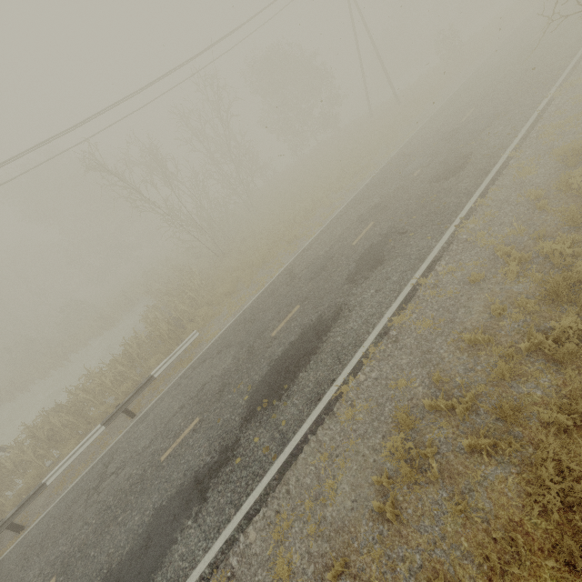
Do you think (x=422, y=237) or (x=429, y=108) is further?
(x=429, y=108)

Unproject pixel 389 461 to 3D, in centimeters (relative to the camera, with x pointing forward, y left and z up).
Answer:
(560, -190, -328)

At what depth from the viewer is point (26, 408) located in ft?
78.4

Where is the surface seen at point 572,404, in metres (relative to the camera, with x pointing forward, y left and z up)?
(4.70, -4.55, -1.83)

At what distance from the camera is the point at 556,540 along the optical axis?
3.92 meters

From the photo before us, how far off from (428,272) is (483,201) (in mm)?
3518

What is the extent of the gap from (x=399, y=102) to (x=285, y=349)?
28094mm

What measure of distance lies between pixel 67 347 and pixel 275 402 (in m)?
27.5

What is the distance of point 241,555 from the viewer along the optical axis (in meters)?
5.81

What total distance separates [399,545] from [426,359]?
3533mm

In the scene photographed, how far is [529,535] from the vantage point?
4.07m

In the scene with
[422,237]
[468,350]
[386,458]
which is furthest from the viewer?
[422,237]

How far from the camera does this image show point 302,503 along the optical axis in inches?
233

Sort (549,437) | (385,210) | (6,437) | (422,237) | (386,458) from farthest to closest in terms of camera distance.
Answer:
1. (6,437)
2. (385,210)
3. (422,237)
4. (386,458)
5. (549,437)

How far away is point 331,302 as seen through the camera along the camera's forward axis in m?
10.0

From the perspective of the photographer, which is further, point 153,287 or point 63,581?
point 153,287

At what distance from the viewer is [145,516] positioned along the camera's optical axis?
757 centimetres

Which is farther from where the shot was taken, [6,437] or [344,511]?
[6,437]

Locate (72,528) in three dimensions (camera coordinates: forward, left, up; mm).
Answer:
(8820, 6629, -7208)

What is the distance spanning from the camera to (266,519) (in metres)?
6.06
